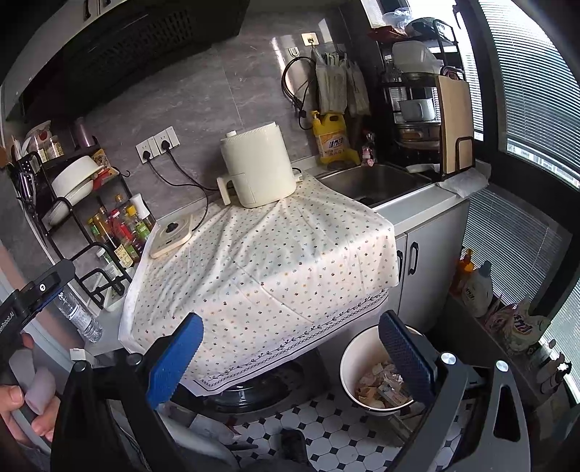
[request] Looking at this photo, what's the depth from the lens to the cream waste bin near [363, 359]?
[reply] 0.583 metres
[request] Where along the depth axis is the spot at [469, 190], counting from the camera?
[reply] 0.507 metres
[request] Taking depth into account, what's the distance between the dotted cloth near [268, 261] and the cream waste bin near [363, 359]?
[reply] 0.412 metres
